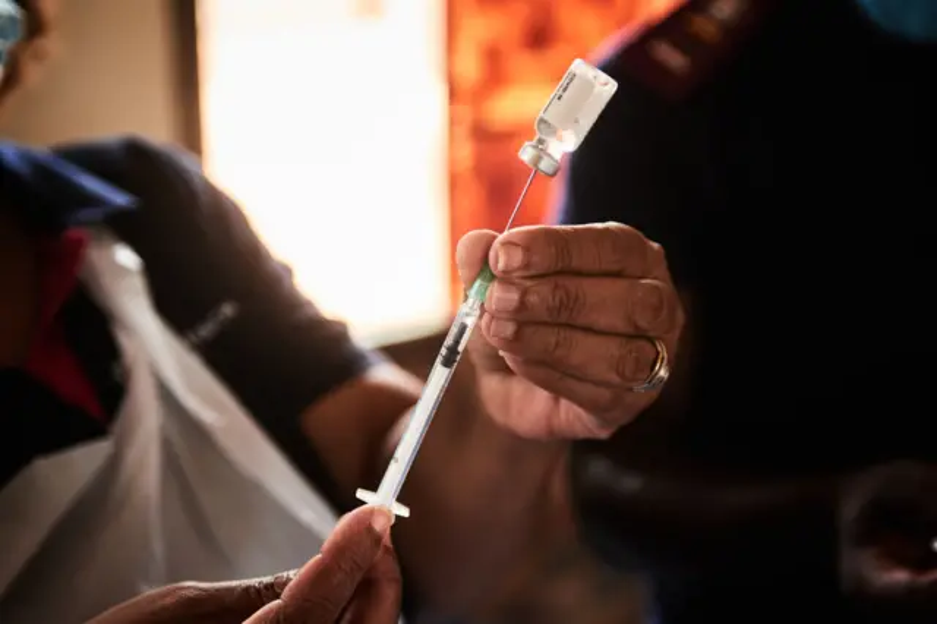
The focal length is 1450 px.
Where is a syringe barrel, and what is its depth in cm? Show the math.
Position in the image: (434, 390)
Endpoints: (384, 504), (489, 270)
Size in pixels = √((489 − 384)² + (504 − 270)²) = 256 px
True size ≈ 8.3 cm
Distance from the camera = focal length × true size ÷ size in pixels = 1450 × 8.3 ÷ 256 = 47.0 cm
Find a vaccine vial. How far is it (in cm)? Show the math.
Position in the image: (568, 116)
Endpoints: (533, 167), (599, 69)
Size in pixels = √((599 − 533)² + (167 − 69)²) = 118 px
True size ≈ 3.6 cm
Distance from the camera = focal length × true size ÷ size in pixels = 1450 × 3.6 ÷ 118 = 44.2 cm
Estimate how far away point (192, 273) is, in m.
0.66
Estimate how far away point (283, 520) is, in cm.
63.8
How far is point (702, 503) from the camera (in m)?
0.63
